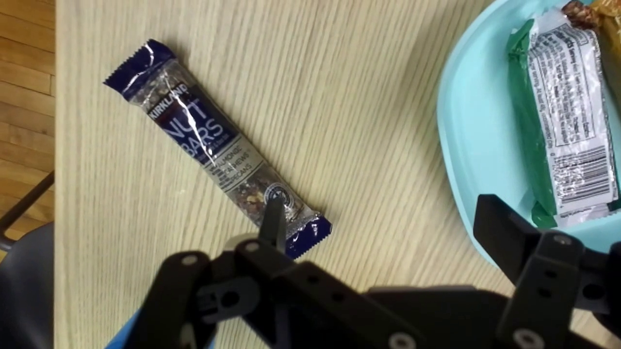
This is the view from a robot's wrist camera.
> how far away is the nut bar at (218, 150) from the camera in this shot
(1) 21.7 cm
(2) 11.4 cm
(1) 21.7 cm
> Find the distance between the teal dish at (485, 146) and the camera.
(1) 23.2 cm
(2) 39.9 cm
(1) 23.2 cm
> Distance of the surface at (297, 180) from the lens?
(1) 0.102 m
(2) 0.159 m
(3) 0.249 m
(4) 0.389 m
(3) 0.249 m
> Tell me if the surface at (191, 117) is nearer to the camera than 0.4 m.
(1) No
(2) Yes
(2) Yes
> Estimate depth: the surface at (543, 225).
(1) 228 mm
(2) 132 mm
(1) 228 mm
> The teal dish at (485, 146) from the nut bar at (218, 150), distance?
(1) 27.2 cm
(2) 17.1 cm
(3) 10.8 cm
(2) 17.1 cm
